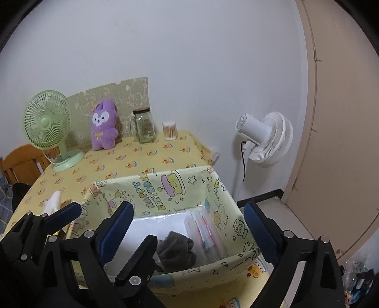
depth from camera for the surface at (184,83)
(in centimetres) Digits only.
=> 60.4
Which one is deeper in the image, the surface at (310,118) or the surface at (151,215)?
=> surface at (310,118)
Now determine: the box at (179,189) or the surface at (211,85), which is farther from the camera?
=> surface at (211,85)
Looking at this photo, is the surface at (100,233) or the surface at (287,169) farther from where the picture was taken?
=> surface at (287,169)
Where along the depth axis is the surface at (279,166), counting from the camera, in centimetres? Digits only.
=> 99.3
